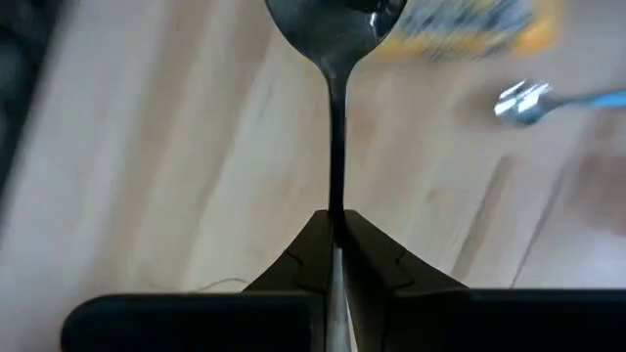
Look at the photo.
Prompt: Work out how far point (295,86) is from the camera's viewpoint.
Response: 0.217 meters

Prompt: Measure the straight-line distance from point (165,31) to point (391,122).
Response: 0.166 meters

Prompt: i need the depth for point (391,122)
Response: 0.218 meters

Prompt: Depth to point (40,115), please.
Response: 0.221 meters

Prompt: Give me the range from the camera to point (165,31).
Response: 0.216 meters

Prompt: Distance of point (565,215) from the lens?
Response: 0.220 meters

